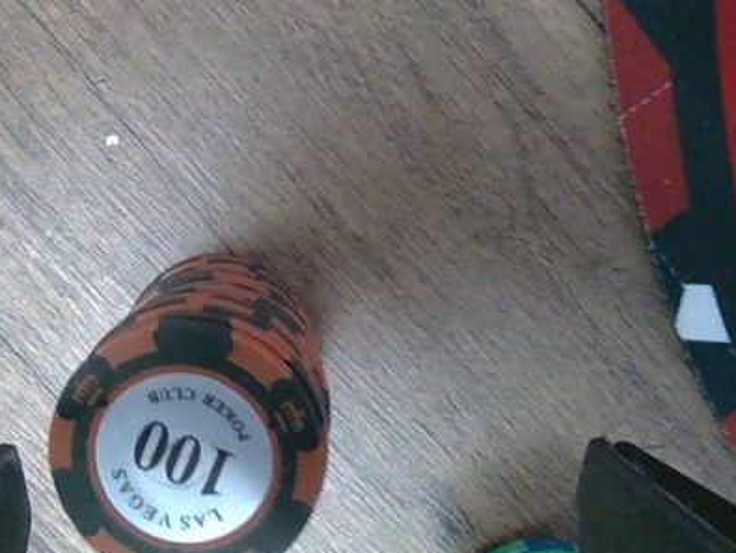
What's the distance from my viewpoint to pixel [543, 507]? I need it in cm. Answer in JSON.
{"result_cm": 16.6}
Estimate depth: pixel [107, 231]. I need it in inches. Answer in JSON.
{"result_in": 5.9}
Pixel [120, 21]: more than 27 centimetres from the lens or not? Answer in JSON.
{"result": false}
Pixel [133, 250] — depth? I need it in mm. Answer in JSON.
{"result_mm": 151}
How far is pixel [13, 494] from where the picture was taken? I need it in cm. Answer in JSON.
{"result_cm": 9.0}
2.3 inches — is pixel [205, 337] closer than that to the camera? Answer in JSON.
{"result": false}
